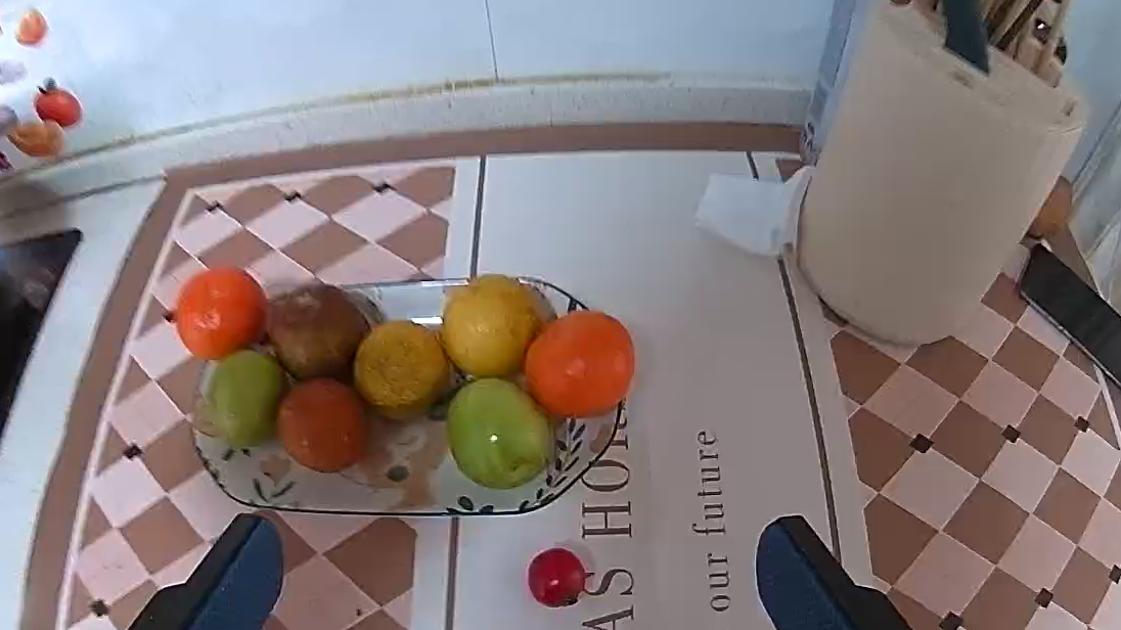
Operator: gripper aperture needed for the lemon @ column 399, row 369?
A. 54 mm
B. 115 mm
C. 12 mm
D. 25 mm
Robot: A
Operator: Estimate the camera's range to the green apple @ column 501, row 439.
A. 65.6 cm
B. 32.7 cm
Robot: B
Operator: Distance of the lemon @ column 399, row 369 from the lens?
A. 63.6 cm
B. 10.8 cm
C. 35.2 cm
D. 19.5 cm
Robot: C
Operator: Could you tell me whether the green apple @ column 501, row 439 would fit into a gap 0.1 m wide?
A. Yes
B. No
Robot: A
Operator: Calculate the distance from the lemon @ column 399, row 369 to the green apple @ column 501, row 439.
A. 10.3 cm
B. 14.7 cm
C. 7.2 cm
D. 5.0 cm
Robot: C
